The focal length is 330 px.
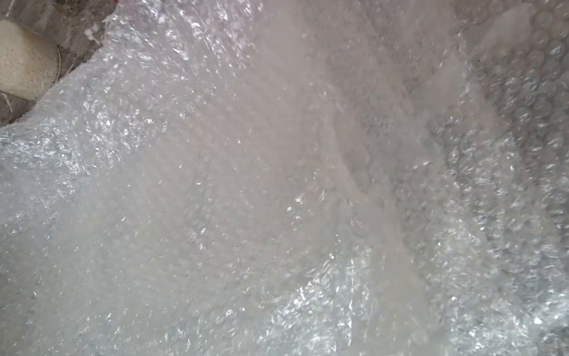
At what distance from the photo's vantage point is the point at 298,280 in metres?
0.211

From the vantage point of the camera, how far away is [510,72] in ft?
0.582

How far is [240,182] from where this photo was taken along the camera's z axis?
0.219m

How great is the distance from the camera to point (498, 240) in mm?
164

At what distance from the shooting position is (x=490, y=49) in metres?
0.182

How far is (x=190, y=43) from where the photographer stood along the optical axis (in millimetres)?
240

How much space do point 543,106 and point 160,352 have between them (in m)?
0.286

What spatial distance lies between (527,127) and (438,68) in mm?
58

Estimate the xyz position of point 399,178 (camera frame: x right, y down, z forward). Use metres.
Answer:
(0.069, 0.001, 0.188)

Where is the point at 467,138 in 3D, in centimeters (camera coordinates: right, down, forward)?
(10.4, -2.1, 17.8)

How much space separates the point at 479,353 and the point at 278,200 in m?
0.142

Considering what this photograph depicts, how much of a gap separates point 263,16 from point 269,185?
0.101m

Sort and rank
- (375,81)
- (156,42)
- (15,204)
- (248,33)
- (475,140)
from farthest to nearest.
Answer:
(15,204), (156,42), (248,33), (375,81), (475,140)

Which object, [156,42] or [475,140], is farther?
[156,42]

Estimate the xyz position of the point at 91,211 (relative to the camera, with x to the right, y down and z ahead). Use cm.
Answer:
(-15.5, 2.7, 28.2)

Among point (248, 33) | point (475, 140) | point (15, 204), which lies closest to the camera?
point (475, 140)

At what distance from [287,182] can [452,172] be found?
0.098 m

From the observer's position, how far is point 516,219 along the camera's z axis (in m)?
0.162

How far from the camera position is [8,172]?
0.997 ft

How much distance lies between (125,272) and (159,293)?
0.118 ft

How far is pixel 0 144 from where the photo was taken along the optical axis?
0.294 metres

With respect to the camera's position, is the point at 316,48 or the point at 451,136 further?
the point at 316,48

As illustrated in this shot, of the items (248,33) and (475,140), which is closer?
(475,140)
